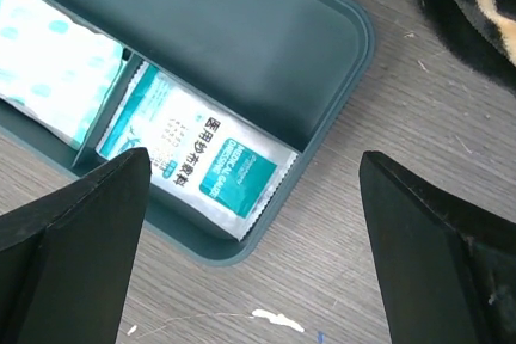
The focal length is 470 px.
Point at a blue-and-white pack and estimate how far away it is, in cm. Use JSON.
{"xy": [214, 161], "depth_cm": 26.0}
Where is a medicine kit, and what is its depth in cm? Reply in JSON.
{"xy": [174, 40], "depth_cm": 26.9}
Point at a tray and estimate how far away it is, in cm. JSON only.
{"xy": [203, 6], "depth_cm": 26.5}
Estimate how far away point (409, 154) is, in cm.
25.6
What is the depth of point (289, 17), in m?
0.26
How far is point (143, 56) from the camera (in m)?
0.25
